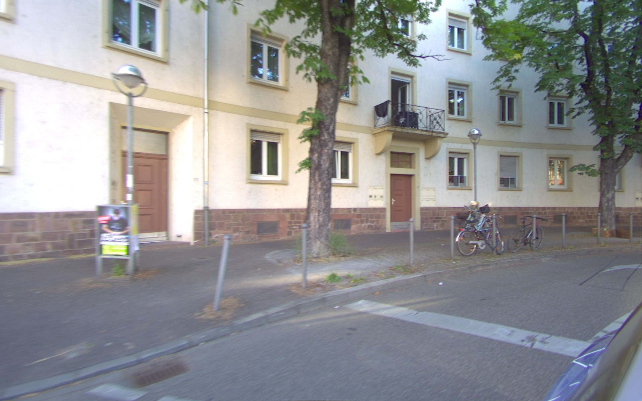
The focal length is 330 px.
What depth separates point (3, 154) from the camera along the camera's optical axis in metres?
6.78

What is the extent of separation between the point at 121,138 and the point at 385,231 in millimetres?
9406

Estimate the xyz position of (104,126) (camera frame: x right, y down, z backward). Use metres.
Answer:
(-5.04, -1.61, -7.89)

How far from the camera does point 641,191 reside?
55.8 ft

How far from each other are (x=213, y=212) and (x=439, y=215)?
9.68 m

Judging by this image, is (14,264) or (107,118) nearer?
(14,264)

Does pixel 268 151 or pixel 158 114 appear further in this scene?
pixel 268 151

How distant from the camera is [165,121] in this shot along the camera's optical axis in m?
9.10

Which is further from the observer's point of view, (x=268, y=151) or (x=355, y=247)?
(x=268, y=151)

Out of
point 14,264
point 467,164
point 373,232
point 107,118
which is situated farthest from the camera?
point 467,164

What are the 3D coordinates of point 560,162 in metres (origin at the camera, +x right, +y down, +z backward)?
(12.62, -1.68, -17.16)

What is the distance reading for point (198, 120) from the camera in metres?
9.37

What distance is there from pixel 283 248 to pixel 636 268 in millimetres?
7959

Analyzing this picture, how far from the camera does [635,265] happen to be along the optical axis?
7.61 m

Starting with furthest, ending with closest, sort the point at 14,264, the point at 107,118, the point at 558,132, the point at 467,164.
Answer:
the point at 558,132 → the point at 467,164 → the point at 107,118 → the point at 14,264

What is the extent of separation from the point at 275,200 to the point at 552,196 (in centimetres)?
1421

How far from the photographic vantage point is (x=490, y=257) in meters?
8.19

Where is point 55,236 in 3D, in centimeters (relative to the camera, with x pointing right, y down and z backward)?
(-566, 82, -719)

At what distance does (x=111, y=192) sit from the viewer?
8075mm

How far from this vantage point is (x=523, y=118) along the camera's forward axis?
52.8 ft

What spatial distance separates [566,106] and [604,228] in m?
7.16

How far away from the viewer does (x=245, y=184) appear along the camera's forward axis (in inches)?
404

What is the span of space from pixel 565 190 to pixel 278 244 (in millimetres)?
15332
